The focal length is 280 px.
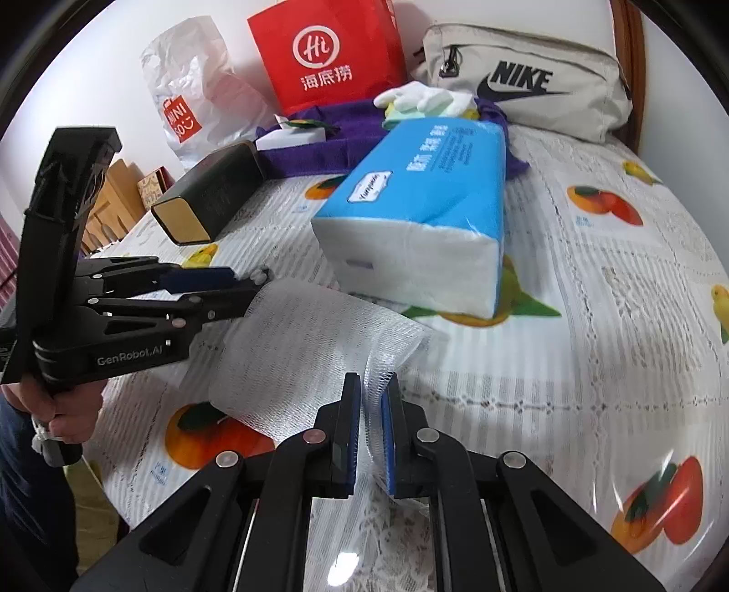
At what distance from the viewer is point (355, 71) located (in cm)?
33.2

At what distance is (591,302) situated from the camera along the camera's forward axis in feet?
0.413

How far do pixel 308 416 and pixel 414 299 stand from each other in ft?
0.262

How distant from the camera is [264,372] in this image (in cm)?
14.0

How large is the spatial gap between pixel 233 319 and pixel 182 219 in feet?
0.493

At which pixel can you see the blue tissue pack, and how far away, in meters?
(428,201), 0.113 meters

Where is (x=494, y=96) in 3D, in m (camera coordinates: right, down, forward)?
(0.179, -0.309, 0.287)

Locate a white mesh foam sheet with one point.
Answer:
[315,346]

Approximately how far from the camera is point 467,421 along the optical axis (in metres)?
0.108

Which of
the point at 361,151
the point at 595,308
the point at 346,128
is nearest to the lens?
the point at 595,308

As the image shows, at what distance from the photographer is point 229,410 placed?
0.130m

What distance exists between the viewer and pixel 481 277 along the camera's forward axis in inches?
4.55

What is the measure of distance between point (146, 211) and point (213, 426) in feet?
3.415

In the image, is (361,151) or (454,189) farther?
(361,151)

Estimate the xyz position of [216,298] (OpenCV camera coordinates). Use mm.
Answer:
(-90, -7, 147)

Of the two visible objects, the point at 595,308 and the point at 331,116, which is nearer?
the point at 595,308

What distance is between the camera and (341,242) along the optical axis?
5.22 inches

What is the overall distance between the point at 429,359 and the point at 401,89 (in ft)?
1.068

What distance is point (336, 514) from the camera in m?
0.094
